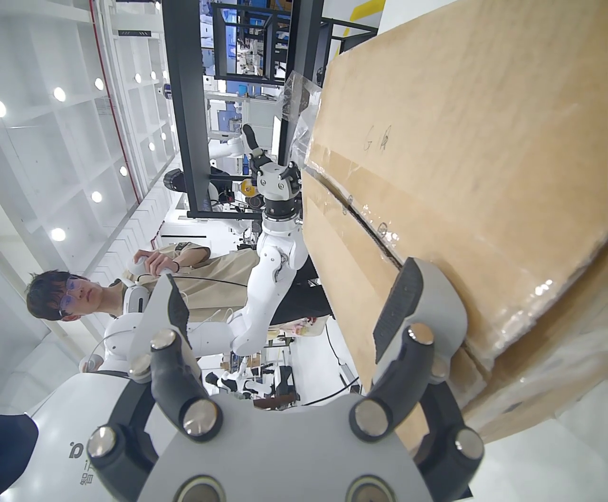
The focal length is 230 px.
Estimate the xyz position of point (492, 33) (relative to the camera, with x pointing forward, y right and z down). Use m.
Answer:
(0.076, 0.071, -0.080)

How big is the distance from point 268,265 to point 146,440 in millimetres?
435

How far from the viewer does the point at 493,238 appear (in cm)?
7.7

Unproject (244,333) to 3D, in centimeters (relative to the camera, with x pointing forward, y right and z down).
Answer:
(56.2, -14.0, 21.3)

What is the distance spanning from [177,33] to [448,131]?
68.3cm

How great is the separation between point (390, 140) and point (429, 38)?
5.1cm

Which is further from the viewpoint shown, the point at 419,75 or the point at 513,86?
the point at 419,75

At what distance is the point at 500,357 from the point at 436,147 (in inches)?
3.49

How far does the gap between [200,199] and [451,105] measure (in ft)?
2.640

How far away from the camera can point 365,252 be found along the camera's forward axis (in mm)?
165

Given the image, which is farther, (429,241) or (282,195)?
(282,195)

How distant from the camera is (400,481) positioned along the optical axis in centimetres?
4.5

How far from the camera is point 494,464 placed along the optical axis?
218 mm

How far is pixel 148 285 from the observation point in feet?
2.623

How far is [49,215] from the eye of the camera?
262.9cm

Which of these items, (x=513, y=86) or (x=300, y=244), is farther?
(x=300, y=244)

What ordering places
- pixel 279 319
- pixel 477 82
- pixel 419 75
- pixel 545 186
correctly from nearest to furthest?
pixel 545 186 → pixel 477 82 → pixel 419 75 → pixel 279 319

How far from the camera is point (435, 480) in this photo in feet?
0.175

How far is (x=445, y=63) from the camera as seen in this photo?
98mm

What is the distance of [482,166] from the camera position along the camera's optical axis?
0.082 meters

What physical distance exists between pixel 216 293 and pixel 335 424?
0.802 meters

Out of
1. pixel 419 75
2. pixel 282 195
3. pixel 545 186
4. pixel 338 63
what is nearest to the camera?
pixel 545 186

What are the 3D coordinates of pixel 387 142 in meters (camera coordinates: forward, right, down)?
(0.140, 0.053, -0.063)
